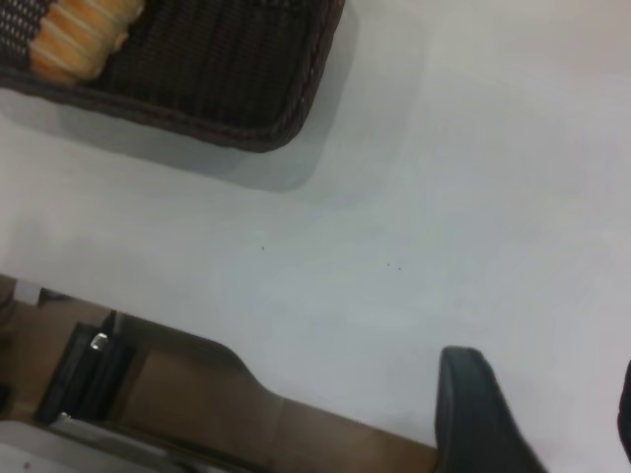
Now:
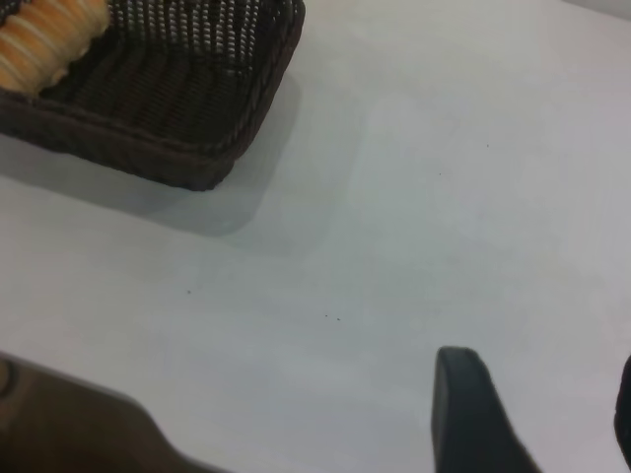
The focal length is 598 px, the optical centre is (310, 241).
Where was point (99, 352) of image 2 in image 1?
[193, 308]
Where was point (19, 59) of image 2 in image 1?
[81, 35]
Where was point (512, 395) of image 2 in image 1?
[566, 334]
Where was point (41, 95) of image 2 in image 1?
[107, 62]
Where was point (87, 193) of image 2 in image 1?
[163, 158]
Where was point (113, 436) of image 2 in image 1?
[214, 374]
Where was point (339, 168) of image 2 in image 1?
[399, 108]
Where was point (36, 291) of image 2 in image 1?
[134, 256]
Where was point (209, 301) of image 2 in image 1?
[281, 257]
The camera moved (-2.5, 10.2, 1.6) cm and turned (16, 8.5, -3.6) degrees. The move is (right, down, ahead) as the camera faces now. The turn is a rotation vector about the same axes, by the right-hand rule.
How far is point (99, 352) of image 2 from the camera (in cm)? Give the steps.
In image 1: (193, 308)
Lens distortion: small
With the camera's turn undone = (193, 308) rotated by (-16, -8.5, 3.6) degrees = (74, 483)
Shift in y = 483 − 352 = 131 px
Pixels from centre = 483 − 241 = 242 px
Depth = (focal length × move down − pixels from centre × move ahead) ÷ shift = (598 × 10.2 − 242 × 1.6) ÷ 131 = (6099.6 − 387.2) ÷ 131 = 5712.4 ÷ 131 = 43.6 cm
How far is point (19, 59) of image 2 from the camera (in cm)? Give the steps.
In image 1: (81, 35)
Lens distortion: small
With the camera's turn undone = (81, 35) rotated by (-16, -8.5, 3.6) degrees = (-2, 186)
Shift in y = 186 − 59 = 127 px
Pixels from centre = 186 − 241 = -55 px
Depth = (focal length × move down − pixels from centre × move ahead) ÷ shift = (598 × 10.2 − (-55) × 1.6) ÷ 127 = (6099.6 − (-88)) ÷ 127 = 6187.6 ÷ 127 = 48.7 cm
